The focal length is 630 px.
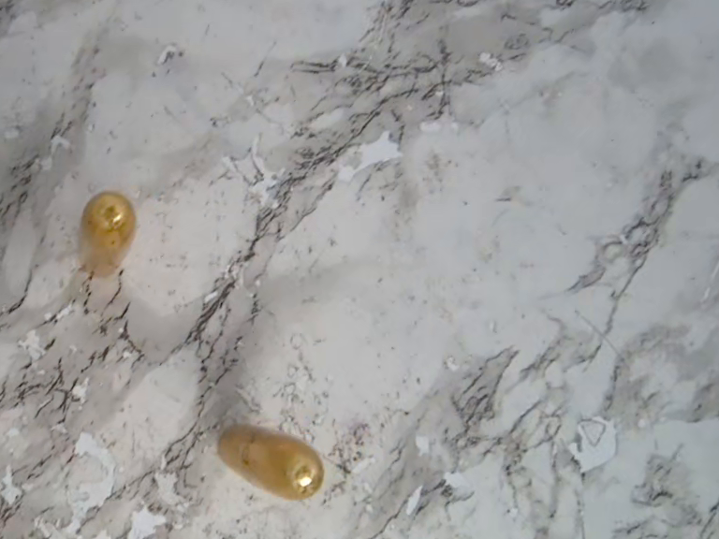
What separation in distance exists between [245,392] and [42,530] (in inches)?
3.68

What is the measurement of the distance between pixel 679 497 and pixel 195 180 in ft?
0.834

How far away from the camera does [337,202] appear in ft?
0.947

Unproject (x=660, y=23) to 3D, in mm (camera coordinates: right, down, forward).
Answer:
(143, -119, 383)

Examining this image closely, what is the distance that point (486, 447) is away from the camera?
0.996 ft

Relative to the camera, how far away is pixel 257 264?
26.8 centimetres

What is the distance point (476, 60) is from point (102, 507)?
255mm

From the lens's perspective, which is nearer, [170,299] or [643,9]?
[170,299]

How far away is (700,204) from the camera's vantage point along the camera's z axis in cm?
37.5

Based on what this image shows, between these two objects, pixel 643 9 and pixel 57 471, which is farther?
pixel 643 9

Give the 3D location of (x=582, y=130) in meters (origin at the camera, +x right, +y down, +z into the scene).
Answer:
(0.099, -0.063, 0.352)

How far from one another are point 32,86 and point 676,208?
1.020ft

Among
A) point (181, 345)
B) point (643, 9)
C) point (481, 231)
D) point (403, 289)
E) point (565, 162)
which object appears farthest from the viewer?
point (643, 9)

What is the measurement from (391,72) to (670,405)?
7.54 inches

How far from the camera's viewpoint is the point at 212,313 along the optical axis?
0.256 meters

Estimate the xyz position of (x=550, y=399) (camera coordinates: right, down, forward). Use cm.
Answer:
(7.7, 5.3, 32.1)

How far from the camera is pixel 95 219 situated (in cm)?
17.5

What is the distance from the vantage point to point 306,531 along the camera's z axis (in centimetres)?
26.2

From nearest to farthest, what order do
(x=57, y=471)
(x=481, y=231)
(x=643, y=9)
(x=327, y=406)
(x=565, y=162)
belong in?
(x=57, y=471)
(x=327, y=406)
(x=481, y=231)
(x=565, y=162)
(x=643, y=9)

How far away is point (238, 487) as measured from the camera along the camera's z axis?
0.252 m

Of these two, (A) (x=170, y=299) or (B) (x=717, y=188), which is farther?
(B) (x=717, y=188)

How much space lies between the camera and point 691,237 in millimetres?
370

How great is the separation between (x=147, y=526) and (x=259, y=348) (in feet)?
0.261
